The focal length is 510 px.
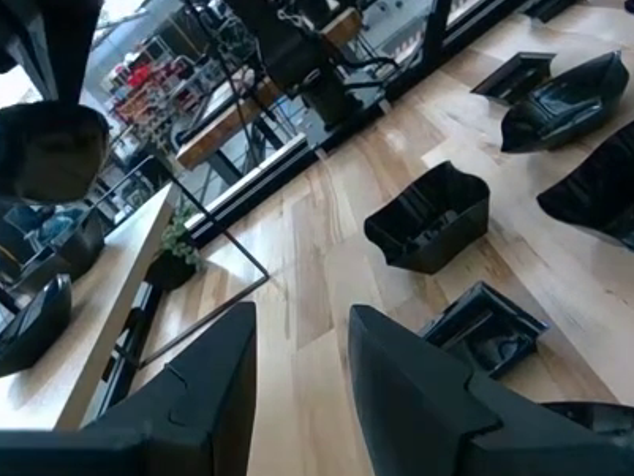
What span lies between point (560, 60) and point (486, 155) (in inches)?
5.68

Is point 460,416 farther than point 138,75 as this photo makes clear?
No

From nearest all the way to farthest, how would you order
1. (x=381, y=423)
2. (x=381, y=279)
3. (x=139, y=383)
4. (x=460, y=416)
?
(x=460, y=416), (x=381, y=423), (x=381, y=279), (x=139, y=383)

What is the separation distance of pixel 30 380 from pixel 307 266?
279mm

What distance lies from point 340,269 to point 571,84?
245mm

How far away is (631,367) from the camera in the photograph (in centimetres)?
25.4

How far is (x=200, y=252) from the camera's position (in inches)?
31.25

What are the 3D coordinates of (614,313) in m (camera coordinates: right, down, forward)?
(0.153, 0.039, 0.281)

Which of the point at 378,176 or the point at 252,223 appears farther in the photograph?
the point at 252,223

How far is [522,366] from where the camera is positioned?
0.954 feet

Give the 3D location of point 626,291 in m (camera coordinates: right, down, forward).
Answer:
(0.162, 0.028, 0.286)

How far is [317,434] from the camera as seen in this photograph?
0.346 m

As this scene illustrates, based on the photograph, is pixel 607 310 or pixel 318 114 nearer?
pixel 607 310

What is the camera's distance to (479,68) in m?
0.634

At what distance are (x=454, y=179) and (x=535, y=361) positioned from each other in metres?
0.174

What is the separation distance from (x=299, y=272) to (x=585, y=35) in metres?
0.367

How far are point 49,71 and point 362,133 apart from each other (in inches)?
18.57

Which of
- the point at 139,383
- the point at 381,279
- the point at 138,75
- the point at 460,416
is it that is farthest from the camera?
the point at 138,75

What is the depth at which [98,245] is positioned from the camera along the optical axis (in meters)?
0.500

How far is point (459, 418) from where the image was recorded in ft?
0.212

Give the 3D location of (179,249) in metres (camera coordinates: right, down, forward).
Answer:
(-0.207, 0.017, 0.748)

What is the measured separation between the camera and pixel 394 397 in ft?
0.268

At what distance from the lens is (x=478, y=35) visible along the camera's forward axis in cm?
72.1
